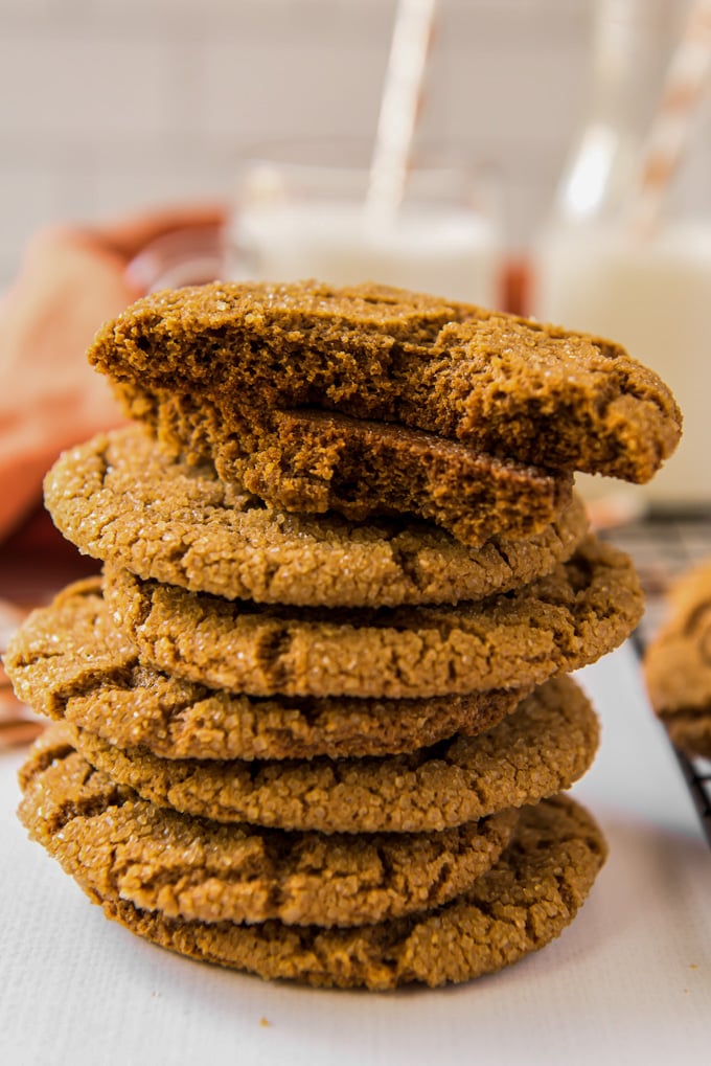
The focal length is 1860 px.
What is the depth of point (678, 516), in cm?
51.5
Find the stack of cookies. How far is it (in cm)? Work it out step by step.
Position in the image: (337, 630)
Edge pixels: (268, 976), (400, 294)
Size in the image = sqrt((400 - 268)^2 + (976 - 294)^2) = 695 px
Actual size ≈ 9.7 cm
Distance from the camera = focal length * actual size / size in the image = 1860 * 9.7 / 695 = 26.0 cm
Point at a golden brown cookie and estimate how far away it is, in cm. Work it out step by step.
Position in the image: (384, 398)
Edge pixels: (90, 355), (678, 432)
Size in the image = sqrt((678 - 90)^2 + (432 - 355)^2) = 593 px
Actual size ≈ 8.2 cm
Distance from the camera = focal length * actual size / size in the image = 1860 * 8.2 / 593 = 25.7 cm
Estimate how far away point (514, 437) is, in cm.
24.9
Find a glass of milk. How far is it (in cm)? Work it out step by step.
Position in the image: (359, 239)
Edge pixels: (234, 209), (501, 243)
Size in the image = sqrt((501 - 234)^2 + (243 - 209)^2) = 269 px
Actual size ≈ 6.8 cm
Distance from the camera = focal length * actual size / size in the image = 1860 * 6.8 / 269 = 47.0 cm
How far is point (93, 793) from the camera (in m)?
0.275
